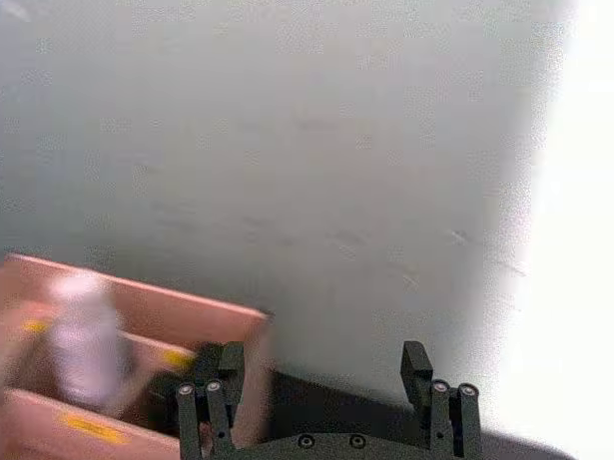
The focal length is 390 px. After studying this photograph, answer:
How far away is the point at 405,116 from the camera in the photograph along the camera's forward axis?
0.319m

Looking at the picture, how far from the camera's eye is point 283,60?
0.327m

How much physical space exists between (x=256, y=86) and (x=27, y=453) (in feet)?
1.150

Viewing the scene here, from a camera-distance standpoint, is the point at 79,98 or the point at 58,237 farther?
the point at 58,237

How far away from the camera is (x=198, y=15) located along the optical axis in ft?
1.085

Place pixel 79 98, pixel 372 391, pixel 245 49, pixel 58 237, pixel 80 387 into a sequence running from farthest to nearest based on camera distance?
pixel 58 237 > pixel 372 391 > pixel 79 98 > pixel 245 49 > pixel 80 387

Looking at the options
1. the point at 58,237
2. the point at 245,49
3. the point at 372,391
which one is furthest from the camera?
the point at 58,237

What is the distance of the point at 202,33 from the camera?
1.103 feet

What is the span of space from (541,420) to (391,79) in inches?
14.86

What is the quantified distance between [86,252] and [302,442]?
472 mm

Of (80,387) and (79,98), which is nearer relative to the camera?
(80,387)

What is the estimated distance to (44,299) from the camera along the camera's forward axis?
40.7 cm

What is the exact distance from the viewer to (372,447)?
10.4 cm

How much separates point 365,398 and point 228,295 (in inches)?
7.58

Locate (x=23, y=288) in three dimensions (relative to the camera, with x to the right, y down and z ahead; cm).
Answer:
(-29.8, 6.2, 40.8)

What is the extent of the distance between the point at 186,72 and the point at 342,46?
0.476ft

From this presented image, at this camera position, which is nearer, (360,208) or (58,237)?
(360,208)

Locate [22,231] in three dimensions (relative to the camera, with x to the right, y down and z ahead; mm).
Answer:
(-370, 3, 504)

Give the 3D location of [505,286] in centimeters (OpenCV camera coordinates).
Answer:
(18.1, 5.2, 35.8)

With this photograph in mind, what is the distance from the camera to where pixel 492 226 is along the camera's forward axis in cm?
33.8

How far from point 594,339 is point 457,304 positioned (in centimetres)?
12.3

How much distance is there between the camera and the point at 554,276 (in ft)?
1.123

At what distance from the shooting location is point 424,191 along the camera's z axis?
0.341 metres
